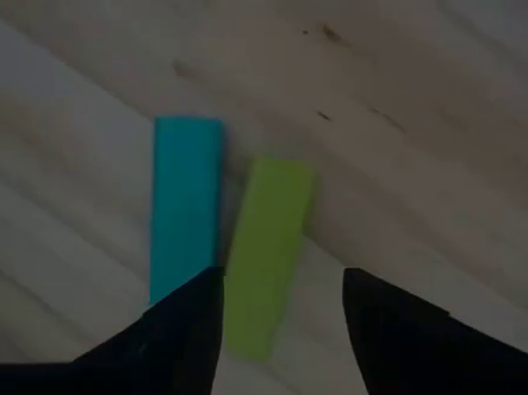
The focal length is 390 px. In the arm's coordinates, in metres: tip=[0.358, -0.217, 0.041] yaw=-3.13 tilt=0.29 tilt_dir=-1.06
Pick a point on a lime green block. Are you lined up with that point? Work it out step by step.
Lime green block: at (265, 251)
Going straight down, the gripper lands at: (291, 253)
Gap right in the picture ~ -0.009 m
Gap up in the picture ~ 0.001 m
Picture right, in the arm's axes = (cos(yaw), sin(yaw)) = (cos(-3.13), sin(-3.13)) = (-1.000, -0.012)
Picture up, in the arm's axes = (-sin(yaw), cos(yaw)) = (0.012, -1.000)
Move = gap right * picture right + gap up * picture up = -0.009 * (-1.000, -0.012) + 0.001 * (0.012, -1.000) = (0.009, -0.001) m
Goal = tip + move = (0.358, -0.217) + (0.009, -0.001) = (0.367, -0.218) m
Distance to move = sqrt(0.009**2 + (-0.001)**2) = 0.009 m
Lined up (within 0.02 m)? 0.009 < 0.02, so yes
